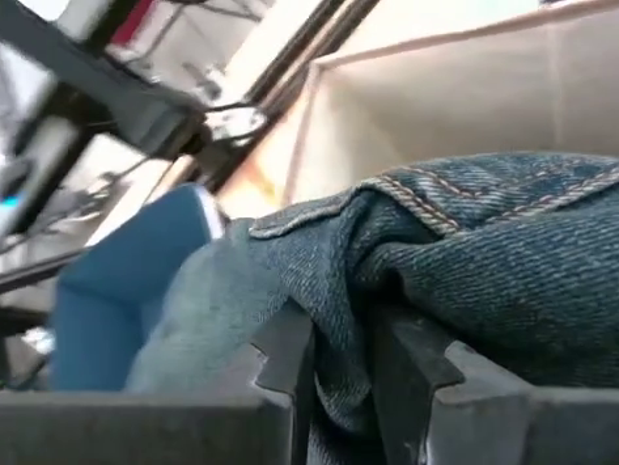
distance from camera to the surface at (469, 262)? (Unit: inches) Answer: 3.2 in
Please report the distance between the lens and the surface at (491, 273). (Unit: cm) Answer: 7.9 cm
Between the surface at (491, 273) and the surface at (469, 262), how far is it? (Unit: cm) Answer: 0.4 cm
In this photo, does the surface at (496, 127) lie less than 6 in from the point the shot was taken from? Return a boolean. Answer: False
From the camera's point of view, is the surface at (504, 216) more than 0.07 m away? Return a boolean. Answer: True
